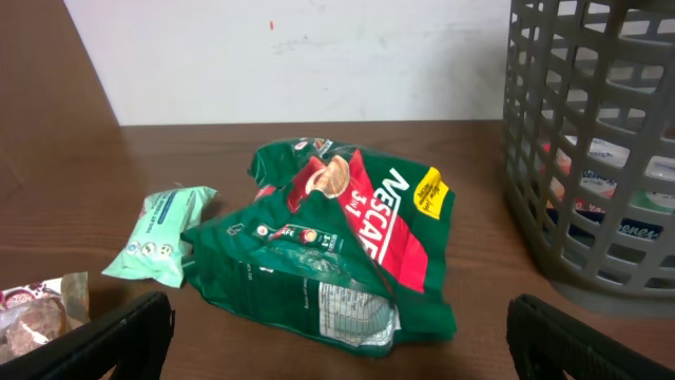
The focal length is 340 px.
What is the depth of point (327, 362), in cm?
25.4
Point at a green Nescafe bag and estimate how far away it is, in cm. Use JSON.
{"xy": [320, 263], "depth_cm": 23.3}
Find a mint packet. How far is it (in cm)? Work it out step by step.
Pixel: (149, 259)
Opposite edges: (141, 279), (176, 189)
Size in the image = sqrt((176 - 141)**2 + (279 - 189)**2) = 97 px
Actual size ~ 9.8 cm
Distance = focal length * actual size / size in the image = 340 * 9.8 / 97 = 34.4 cm
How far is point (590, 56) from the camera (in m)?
0.211
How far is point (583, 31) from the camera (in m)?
0.197
